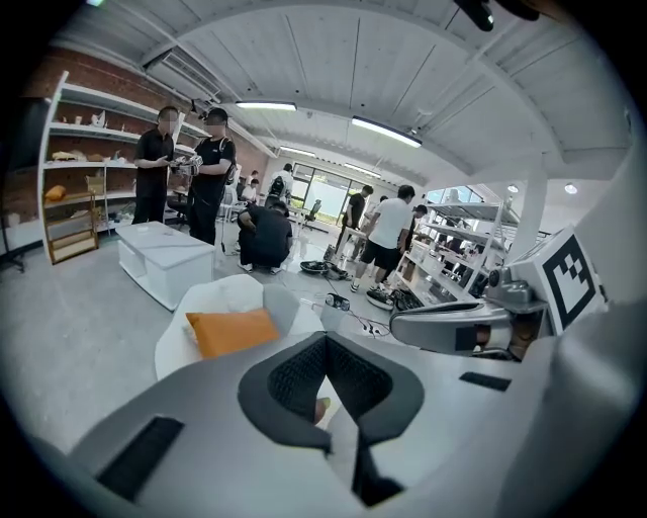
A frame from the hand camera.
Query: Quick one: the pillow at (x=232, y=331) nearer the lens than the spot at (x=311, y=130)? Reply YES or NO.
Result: YES
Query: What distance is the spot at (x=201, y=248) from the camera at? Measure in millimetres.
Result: ~1033 millimetres
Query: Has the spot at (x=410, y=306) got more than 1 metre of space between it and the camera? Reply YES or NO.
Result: YES
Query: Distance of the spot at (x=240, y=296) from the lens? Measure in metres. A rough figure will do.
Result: ~0.66 metres
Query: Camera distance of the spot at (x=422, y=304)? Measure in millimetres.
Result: ~2131 millimetres
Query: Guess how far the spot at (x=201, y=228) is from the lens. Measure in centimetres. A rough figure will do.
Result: ~132 centimetres
